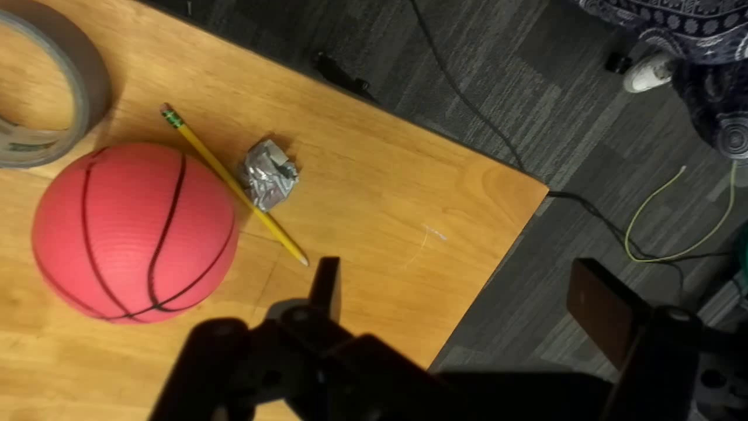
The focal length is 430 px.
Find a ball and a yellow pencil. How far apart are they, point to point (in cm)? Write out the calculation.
Ball: at (136, 230), depth ~ 23.7 cm
Yellow pencil: at (170, 114), depth ~ 31.0 cm
Difference across the image ~ 8.2 cm
Depth difference = 31.0 - 23.7 = 7.3 cm
Straight-line distance = sqrt(difference across the image**2 + depth difference**2) = sqrt(8.2**2 + 7.3**2) = 11.0 cm
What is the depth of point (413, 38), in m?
1.216
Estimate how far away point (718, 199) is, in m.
1.874
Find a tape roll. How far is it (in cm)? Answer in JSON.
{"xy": [32, 148], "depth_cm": 27.3}
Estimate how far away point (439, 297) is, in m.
0.476
